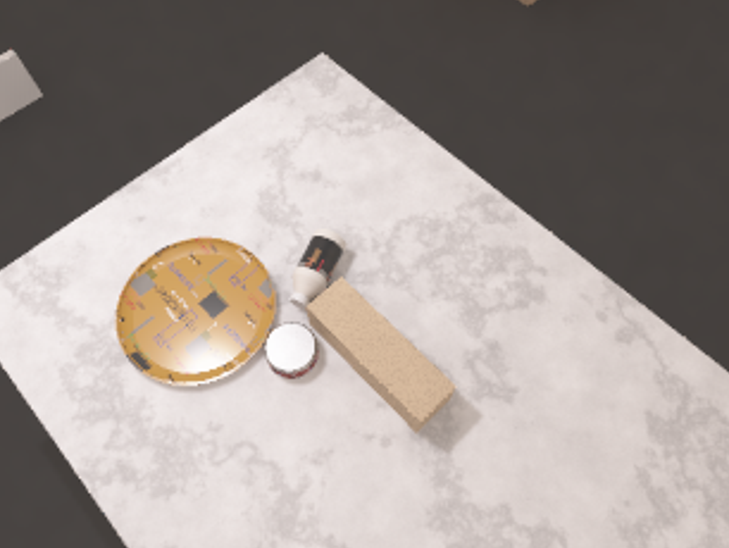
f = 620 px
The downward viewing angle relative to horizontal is 64 degrees.
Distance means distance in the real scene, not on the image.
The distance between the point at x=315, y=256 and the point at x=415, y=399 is 287 millimetres.
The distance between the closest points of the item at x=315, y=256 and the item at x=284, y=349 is 30 millimetres.
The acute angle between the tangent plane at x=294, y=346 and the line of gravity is 90 degrees.
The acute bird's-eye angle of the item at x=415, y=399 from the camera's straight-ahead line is 44 degrees.
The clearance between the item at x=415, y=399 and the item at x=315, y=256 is 15 millimetres.
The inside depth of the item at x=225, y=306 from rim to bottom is 15 millimetres.
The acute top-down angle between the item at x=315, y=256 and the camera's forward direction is 22 degrees.
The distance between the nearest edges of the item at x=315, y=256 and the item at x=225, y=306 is 26 millimetres.
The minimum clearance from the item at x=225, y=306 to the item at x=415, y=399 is 57 millimetres.
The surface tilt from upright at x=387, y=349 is 90 degrees.
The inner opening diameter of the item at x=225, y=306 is 257 millimetres.
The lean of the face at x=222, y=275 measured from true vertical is 90 degrees.
